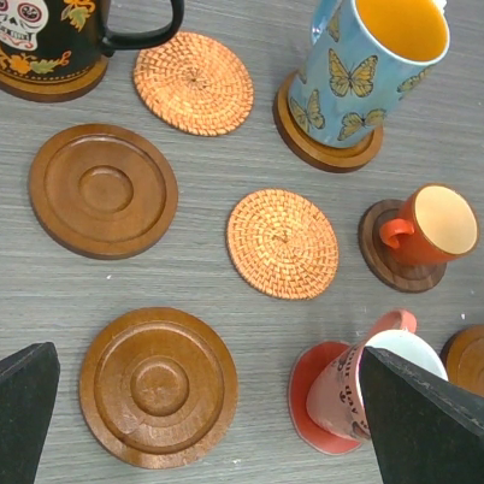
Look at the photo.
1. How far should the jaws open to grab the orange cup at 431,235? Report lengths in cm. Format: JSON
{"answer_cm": 7.1}
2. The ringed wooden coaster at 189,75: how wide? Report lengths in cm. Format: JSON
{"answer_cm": 10.6}
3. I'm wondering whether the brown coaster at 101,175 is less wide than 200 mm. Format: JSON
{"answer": true}
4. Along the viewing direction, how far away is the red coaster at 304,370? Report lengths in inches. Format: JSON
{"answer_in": 15.6}
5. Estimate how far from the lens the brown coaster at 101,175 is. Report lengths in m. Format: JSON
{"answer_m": 0.392}
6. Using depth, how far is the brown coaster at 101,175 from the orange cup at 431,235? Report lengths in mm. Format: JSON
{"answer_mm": 257}
